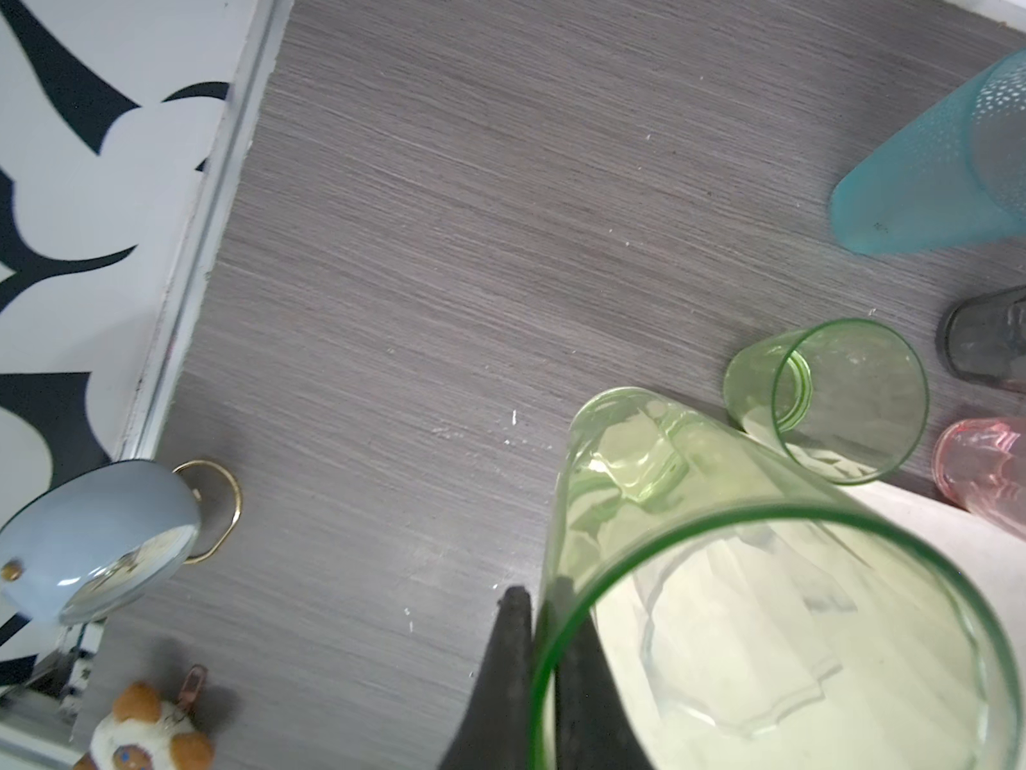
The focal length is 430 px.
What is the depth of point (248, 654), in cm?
32.3
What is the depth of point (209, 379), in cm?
31.8
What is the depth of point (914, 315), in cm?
31.2
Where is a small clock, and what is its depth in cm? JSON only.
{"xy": [90, 540], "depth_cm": 23.2}
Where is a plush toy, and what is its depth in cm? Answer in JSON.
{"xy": [141, 733], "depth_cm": 29.1}
